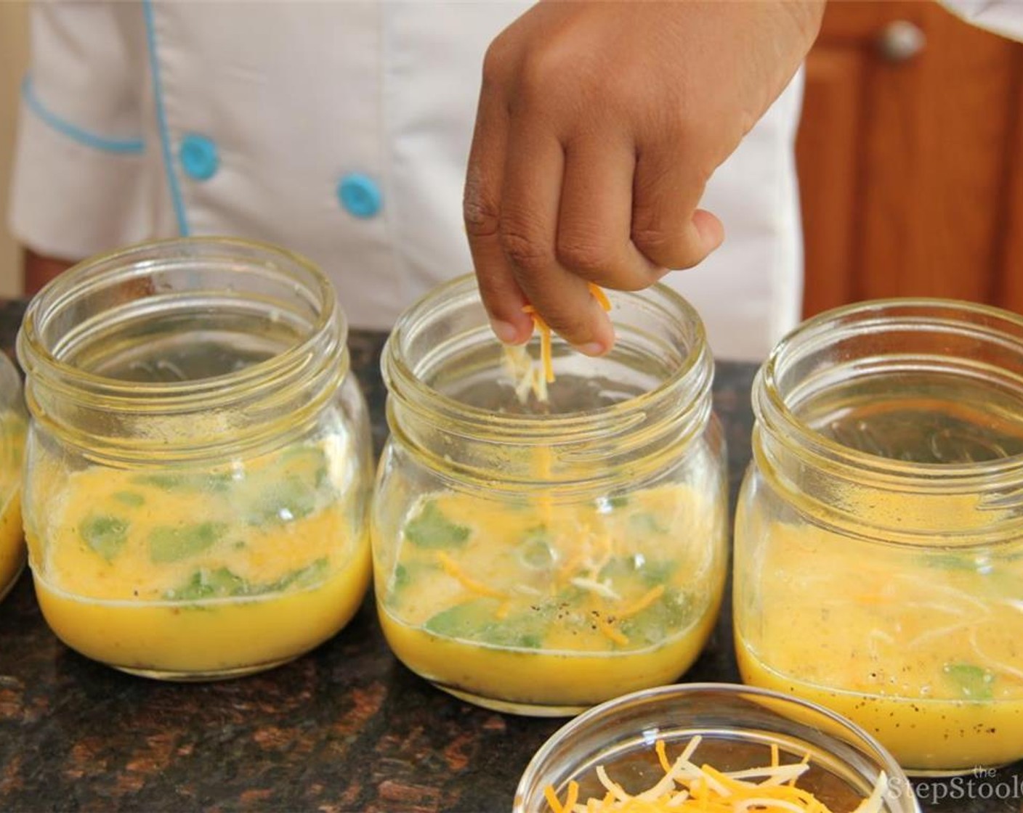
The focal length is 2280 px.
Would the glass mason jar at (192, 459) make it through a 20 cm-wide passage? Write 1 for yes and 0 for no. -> 1
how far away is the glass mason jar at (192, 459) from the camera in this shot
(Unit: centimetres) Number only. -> 56.4
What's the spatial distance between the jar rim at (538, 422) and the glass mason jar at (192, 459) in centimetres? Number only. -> 9.0
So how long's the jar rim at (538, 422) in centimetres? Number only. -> 8.0
